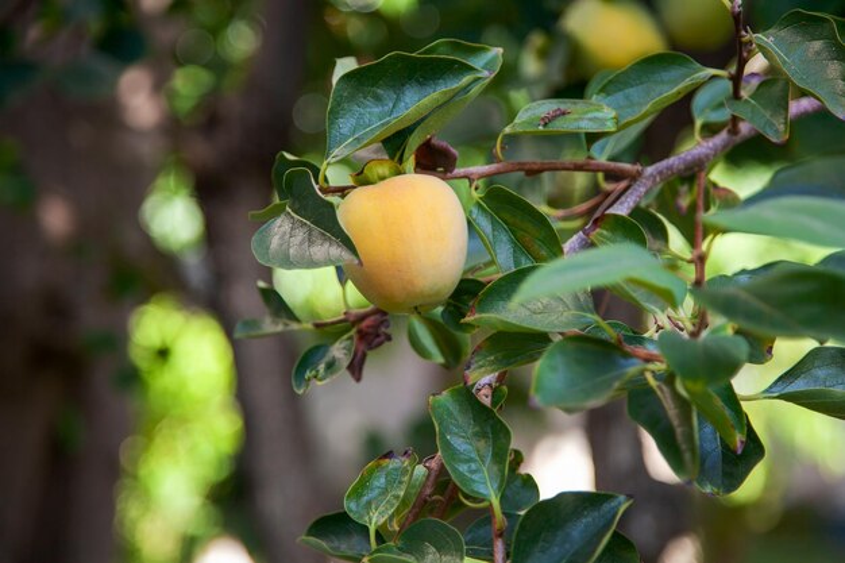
<question>What's the depth to the unripe persimmon at 405,242?
[1] 42.5 centimeters [2] 23.8 centimeters [3] 75.9 centimeters [4] 13.3 centimeters</question>
<answer>3</answer>
<question>I need to know which of the green leaf at 602,274 and the sunlit leaf at 471,442 is farther from the camera.
[1] the sunlit leaf [2] the green leaf</question>
<answer>1</answer>
<question>40 centimeters — is the thin twig at 683,168 closer than that to the camera?
[1] Yes [2] No</question>
<answer>2</answer>
<question>Of the spot at 575,401 and the spot at 450,258, which has the smaller depth?
[1] the spot at 450,258 [2] the spot at 575,401</question>
<answer>2</answer>
<question>Which of these is closer to the viewer: the spot at 593,374 or the spot at 338,107?
[1] the spot at 593,374 [2] the spot at 338,107</question>
<answer>1</answer>
<question>dist the green leaf at 602,274 to the thin twig at 683,168?
[1] 29.1 centimeters [2] 17.9 centimeters</question>
<answer>1</answer>
